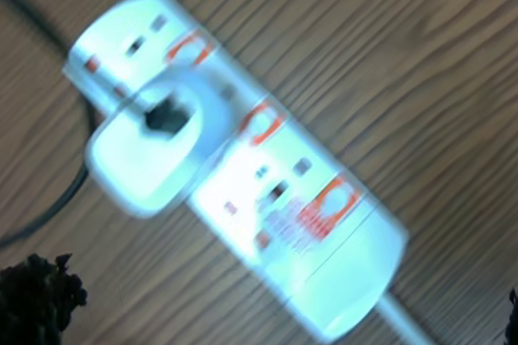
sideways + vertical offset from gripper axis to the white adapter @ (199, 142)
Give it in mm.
left by 42 millimeters; down by 25 millimeters

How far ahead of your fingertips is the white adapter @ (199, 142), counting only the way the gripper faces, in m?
0.108 meters

